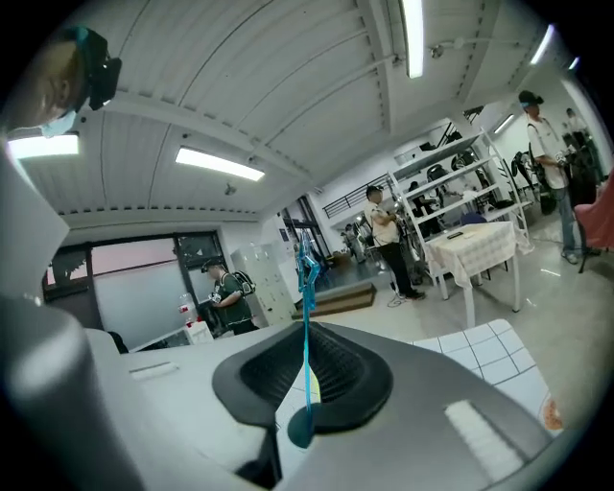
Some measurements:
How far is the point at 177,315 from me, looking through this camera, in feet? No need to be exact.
6 ft
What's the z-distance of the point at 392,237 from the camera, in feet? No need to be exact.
6 ft
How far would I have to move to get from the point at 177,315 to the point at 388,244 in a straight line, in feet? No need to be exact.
12 ft
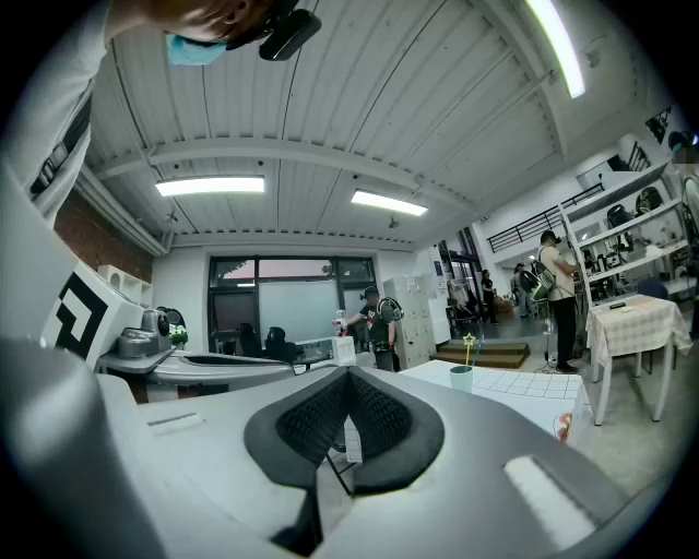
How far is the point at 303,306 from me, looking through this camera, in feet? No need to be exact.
11 ft
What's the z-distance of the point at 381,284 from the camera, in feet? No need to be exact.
12 ft
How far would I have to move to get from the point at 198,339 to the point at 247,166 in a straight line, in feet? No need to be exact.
9 ft
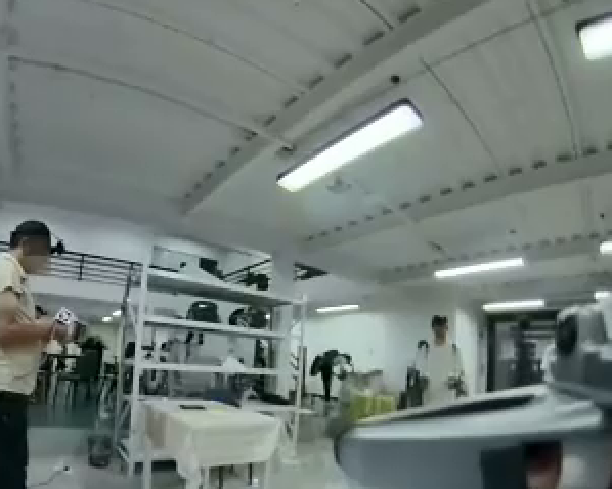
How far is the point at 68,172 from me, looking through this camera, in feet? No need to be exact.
9 ft
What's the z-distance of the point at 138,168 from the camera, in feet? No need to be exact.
9 ft
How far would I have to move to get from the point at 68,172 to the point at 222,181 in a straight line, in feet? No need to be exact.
5 ft
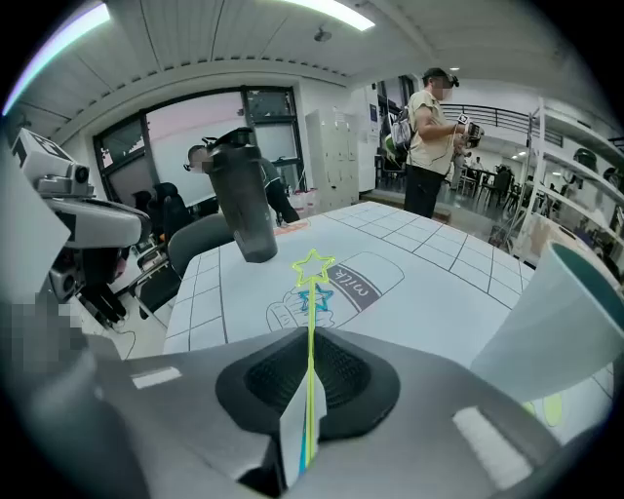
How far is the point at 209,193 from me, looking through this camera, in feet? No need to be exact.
7 ft
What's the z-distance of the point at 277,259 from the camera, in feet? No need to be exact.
1 ft
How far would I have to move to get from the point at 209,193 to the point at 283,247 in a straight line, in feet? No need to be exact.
9 ft
